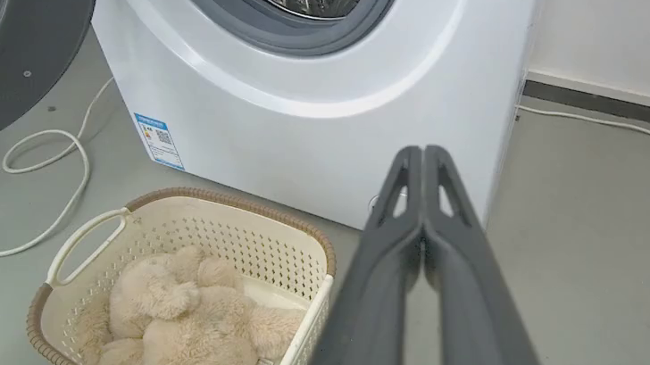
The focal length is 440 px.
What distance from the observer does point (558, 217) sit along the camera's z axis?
2.372 feet

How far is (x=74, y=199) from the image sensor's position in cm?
86.2

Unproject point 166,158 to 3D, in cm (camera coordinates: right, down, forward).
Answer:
(-27.1, -4.6, 83.5)

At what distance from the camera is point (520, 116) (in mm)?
916

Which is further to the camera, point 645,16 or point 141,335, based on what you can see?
point 645,16

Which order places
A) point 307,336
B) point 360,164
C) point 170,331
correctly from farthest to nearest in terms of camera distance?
point 360,164 > point 170,331 > point 307,336

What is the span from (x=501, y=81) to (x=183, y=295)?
415mm

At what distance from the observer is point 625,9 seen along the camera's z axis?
2.422 feet

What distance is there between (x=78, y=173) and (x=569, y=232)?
89.7 cm

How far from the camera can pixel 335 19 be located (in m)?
0.517

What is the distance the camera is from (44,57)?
1.885 feet

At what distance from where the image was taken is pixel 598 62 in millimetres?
832

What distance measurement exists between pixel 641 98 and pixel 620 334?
0.542 metres

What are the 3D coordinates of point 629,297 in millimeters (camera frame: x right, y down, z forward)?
(454, 178, 603)

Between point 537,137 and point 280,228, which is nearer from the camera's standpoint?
point 280,228

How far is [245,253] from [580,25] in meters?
0.772

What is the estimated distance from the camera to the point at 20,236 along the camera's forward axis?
81.2 cm

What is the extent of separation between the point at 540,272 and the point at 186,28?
62.7cm

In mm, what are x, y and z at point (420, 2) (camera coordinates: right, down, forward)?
(94, -183, 420)

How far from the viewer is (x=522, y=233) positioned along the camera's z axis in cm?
70.9

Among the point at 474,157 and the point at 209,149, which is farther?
the point at 209,149

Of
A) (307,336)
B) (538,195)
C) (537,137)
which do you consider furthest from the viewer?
(537,137)

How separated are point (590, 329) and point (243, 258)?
50.2 centimetres
